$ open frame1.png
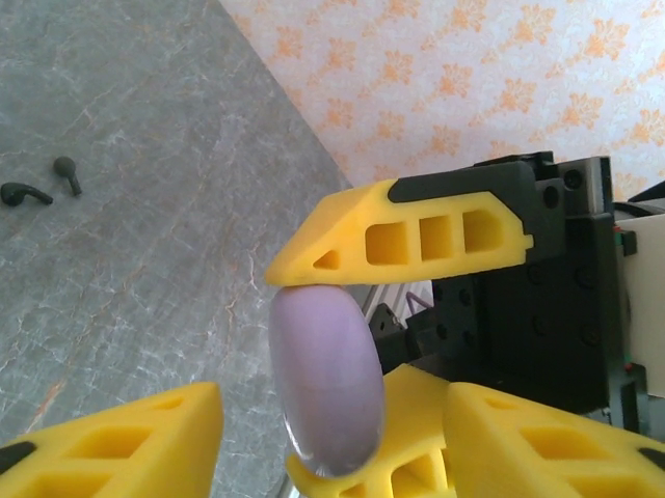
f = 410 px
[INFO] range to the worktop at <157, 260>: 357 mm
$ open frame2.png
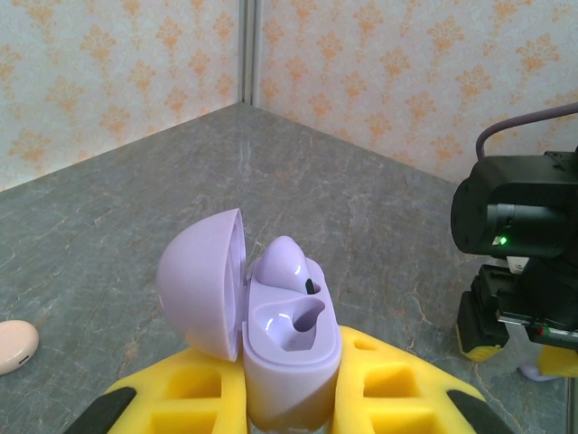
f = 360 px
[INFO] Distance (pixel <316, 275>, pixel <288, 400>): 33 mm
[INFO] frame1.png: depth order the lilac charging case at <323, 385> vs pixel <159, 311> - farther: Pixel <159, 311>
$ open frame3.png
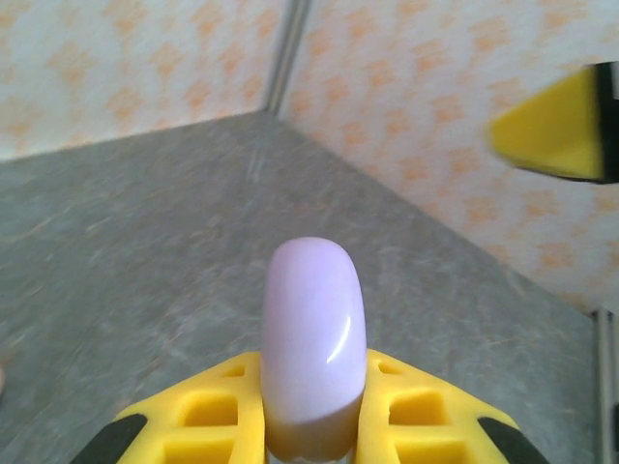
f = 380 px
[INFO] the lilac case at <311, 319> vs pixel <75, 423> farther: Pixel <75, 423>
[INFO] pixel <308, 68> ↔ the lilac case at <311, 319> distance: 790 mm
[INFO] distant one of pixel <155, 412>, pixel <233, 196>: Pixel <233, 196>
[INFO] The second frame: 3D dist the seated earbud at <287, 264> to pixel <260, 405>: 31 mm
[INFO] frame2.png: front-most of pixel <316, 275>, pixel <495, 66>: Pixel <316, 275>
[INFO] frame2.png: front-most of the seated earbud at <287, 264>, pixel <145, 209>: The seated earbud at <287, 264>
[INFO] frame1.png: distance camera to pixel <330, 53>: 670 mm
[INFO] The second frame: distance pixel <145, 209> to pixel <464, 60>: 569 mm
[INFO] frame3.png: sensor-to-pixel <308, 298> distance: 70 mm
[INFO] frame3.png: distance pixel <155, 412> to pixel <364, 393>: 36 mm
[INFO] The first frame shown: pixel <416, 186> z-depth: 99 mm
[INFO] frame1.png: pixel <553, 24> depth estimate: 558 mm
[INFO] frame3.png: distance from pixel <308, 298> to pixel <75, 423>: 289 mm
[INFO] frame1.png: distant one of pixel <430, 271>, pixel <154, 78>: Pixel <154, 78>
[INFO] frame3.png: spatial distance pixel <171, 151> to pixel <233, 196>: 131 mm
